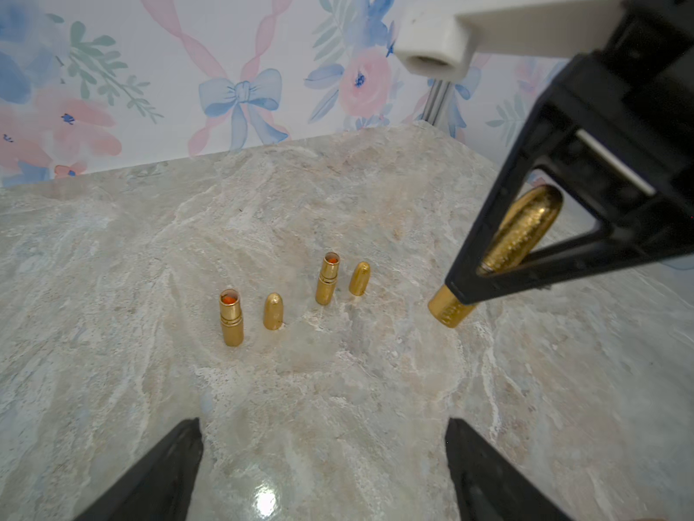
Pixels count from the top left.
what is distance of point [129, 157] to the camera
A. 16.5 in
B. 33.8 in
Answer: A
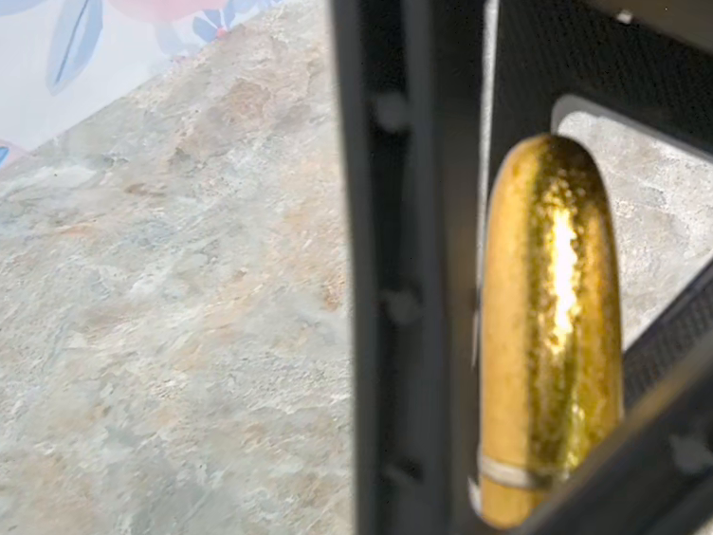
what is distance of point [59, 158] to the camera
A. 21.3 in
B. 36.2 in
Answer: A
